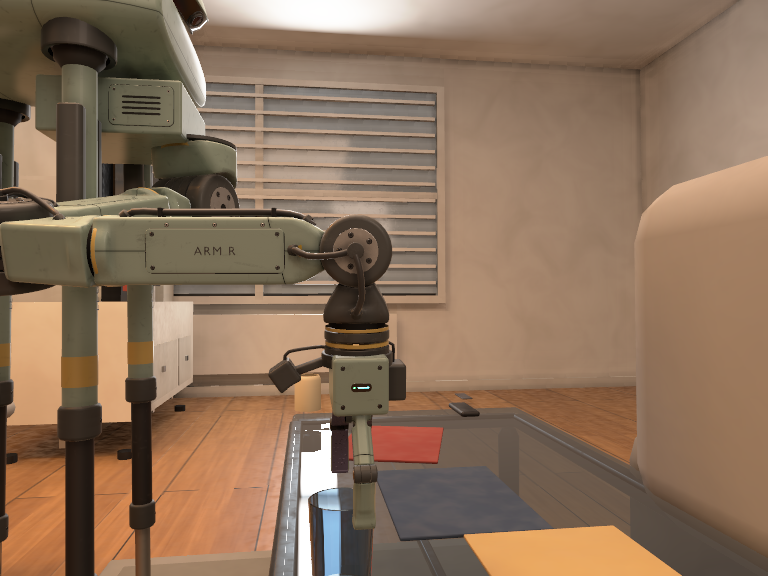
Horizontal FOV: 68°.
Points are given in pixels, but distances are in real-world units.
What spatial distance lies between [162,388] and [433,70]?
10.629 ft

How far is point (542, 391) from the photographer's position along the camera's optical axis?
4489 millimetres

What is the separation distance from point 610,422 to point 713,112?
7.719 feet

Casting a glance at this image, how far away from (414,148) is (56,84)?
388.5 centimetres

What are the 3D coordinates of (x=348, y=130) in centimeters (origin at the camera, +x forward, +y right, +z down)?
(446.9, -27.9, -123.7)

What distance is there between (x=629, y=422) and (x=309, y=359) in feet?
7.351

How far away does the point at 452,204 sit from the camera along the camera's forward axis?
464.1 centimetres

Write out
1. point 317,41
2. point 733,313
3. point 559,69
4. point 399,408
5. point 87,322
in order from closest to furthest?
point 733,313, point 87,322, point 399,408, point 317,41, point 559,69

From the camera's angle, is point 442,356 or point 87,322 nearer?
point 87,322

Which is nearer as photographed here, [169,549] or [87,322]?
[87,322]

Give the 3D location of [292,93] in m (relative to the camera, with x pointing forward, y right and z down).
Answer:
(4.416, -0.710, -1.510)

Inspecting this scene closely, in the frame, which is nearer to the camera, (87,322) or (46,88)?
(87,322)

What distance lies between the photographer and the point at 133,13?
0.746m

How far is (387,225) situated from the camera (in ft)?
14.743

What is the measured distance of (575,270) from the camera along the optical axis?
477.2 cm

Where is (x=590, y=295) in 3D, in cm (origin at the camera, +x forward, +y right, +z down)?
(478.5, 173.7, 6.3)

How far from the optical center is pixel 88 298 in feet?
2.481

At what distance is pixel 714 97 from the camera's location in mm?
4000

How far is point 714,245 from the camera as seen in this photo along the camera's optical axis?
0.723m

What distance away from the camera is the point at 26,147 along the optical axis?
362.3 centimetres

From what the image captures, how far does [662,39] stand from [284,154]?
301.4 cm

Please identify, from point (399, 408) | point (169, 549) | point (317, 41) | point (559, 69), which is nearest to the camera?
point (169, 549)

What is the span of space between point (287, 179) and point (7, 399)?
11.525ft
